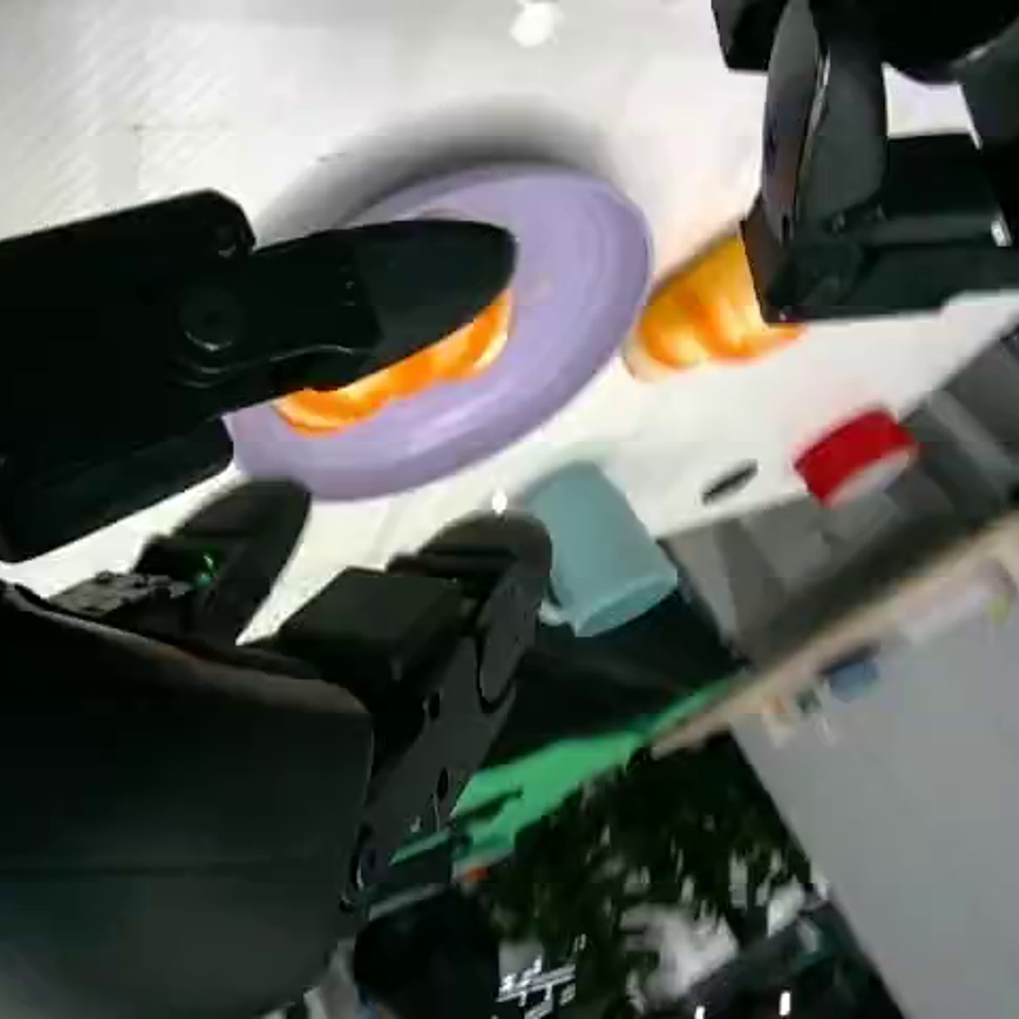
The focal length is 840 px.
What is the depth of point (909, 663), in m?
1.937
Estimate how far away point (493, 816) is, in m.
1.208
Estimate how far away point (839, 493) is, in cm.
70.6
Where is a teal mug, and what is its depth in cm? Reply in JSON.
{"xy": [612, 572], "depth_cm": 52.8}
